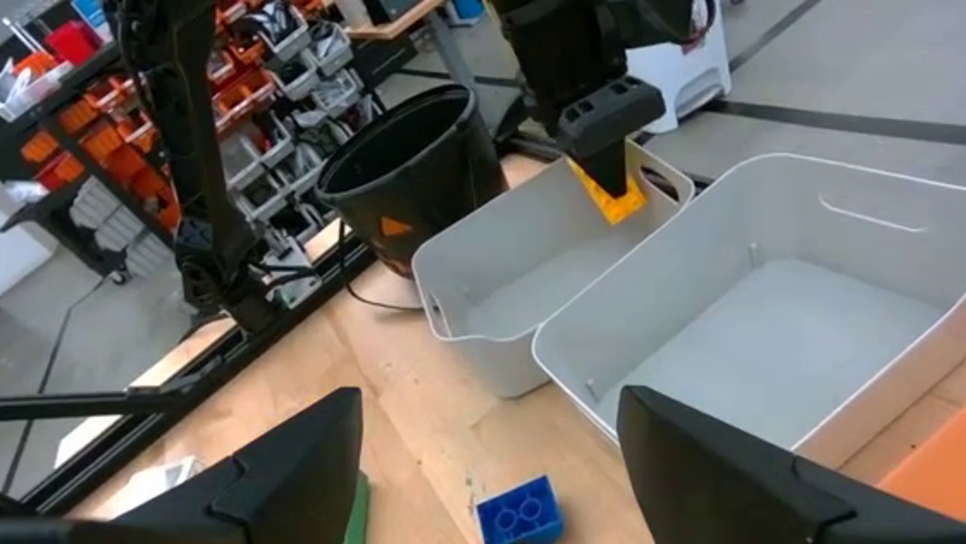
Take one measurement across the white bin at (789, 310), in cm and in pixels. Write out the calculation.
True size ≈ 15.4 cm
Edges: (696, 200), (882, 426)
Apparent size = √((882 - 696)² + (426 - 200)²) = 293 px
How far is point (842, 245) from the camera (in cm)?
32.6
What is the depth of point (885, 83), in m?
1.658
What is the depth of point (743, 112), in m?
1.907
